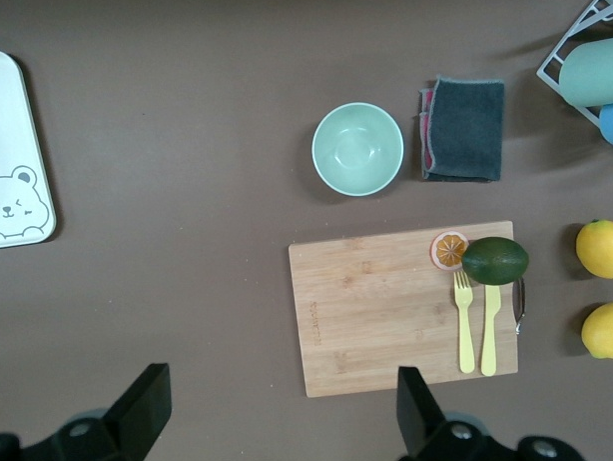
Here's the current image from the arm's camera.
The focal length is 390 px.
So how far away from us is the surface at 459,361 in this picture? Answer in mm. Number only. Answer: 577
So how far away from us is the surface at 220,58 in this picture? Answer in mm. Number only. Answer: 542
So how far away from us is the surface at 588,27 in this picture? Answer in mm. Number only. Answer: 530
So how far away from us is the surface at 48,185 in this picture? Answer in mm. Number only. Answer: 562
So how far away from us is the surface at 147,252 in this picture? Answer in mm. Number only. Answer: 576
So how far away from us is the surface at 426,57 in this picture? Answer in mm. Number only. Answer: 540
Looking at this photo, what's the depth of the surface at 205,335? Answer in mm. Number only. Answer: 590
